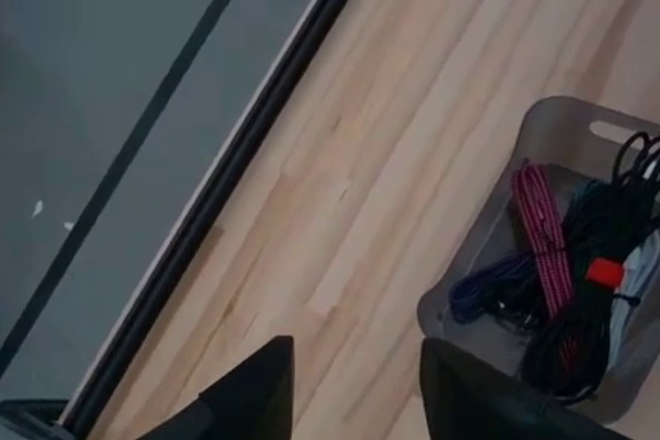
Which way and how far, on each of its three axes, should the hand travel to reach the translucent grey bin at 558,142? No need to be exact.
right: 169 mm, up: 26 mm and forward: 291 mm
